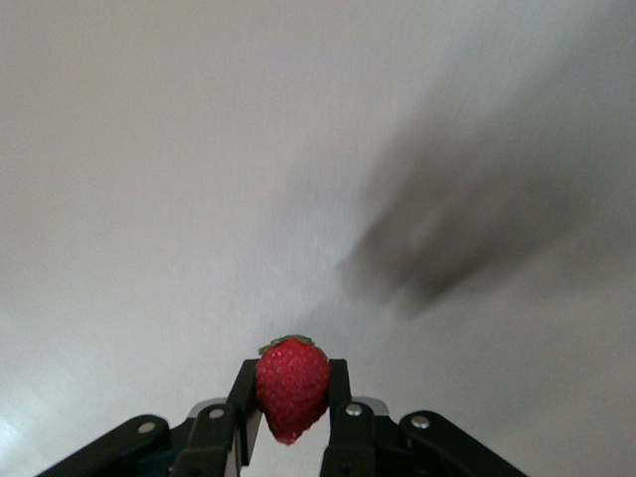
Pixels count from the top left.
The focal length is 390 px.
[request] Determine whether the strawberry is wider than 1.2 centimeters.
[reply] yes
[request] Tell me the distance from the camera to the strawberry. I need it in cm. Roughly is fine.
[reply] 14
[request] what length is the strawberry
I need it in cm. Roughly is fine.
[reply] 4
